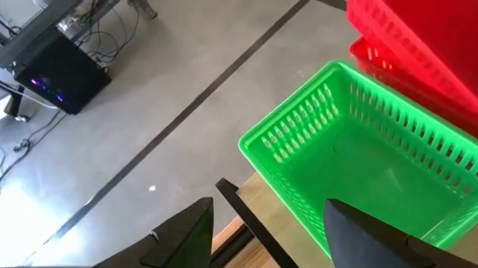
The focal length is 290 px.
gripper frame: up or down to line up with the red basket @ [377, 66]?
Up.
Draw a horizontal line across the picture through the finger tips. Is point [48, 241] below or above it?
Below.
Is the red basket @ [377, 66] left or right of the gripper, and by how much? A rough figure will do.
10 centimetres right.
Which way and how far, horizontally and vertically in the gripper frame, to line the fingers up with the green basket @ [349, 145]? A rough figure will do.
8 centimetres right, then 2 centimetres down.
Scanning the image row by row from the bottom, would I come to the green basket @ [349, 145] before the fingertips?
No.
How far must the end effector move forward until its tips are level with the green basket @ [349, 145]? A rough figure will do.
~16 centimetres.
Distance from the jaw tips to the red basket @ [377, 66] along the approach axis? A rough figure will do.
~16 centimetres.
